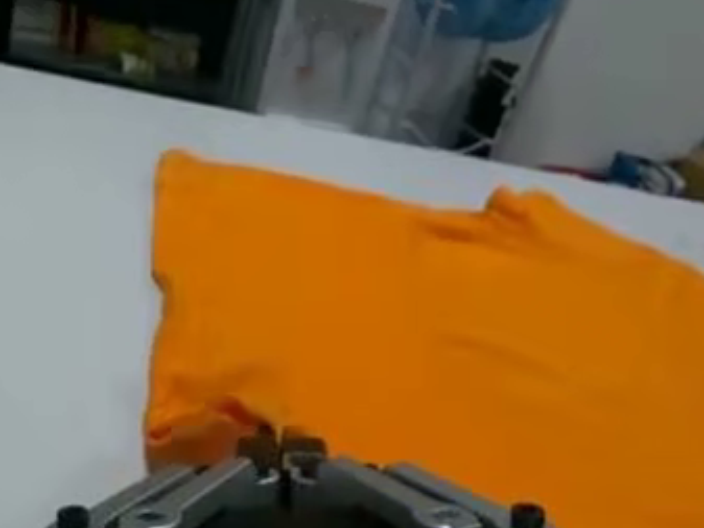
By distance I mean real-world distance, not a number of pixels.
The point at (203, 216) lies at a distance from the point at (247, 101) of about 53.8 in.
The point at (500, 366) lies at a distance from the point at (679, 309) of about 9.4 in.
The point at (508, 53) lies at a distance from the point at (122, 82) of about 46.1 in.
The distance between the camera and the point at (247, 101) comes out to 70.8 in.
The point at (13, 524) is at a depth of 9.8 in.
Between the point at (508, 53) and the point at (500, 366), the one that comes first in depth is the point at (500, 366).
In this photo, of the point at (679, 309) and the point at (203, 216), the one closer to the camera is the point at (203, 216).
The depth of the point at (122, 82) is 67.2 in.
